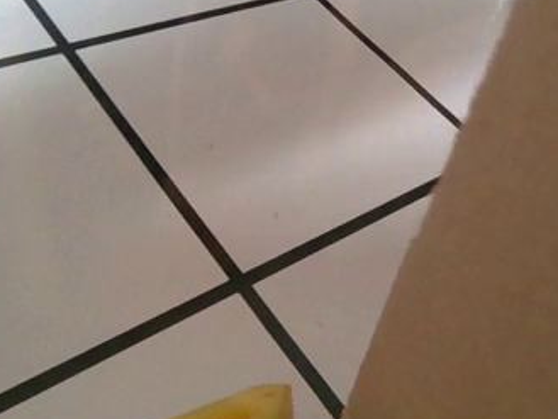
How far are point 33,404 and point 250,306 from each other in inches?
2.03

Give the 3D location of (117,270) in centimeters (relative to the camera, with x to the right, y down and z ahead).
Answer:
(-3.8, 1.4, 16.5)

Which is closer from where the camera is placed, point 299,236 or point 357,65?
point 299,236

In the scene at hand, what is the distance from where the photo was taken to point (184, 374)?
0.151 m

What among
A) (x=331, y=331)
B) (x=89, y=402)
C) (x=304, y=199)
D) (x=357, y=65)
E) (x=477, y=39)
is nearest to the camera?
(x=89, y=402)

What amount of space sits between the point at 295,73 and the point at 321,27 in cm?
3.1

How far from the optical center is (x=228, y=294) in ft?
0.545

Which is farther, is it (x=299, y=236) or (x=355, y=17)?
(x=355, y=17)

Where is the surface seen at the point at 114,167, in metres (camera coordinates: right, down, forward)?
(-0.044, -0.012, 0.186)

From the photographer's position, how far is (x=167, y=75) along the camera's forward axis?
0.213m

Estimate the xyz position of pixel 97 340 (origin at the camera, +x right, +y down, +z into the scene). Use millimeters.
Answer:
(-40, 29, 153)

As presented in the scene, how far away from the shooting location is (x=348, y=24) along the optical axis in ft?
0.824

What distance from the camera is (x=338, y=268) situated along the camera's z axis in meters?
0.177

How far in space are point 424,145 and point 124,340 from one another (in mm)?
113

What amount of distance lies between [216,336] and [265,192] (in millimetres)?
47

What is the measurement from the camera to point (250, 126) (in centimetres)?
20.5

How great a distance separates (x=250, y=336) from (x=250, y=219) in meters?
0.035

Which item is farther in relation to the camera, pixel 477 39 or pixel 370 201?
pixel 477 39

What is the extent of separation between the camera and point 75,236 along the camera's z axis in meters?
0.169

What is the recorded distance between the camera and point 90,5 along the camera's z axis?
230 millimetres

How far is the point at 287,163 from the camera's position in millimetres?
198

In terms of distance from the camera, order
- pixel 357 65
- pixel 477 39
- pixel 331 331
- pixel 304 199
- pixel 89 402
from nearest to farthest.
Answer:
pixel 89 402 → pixel 331 331 → pixel 304 199 → pixel 357 65 → pixel 477 39
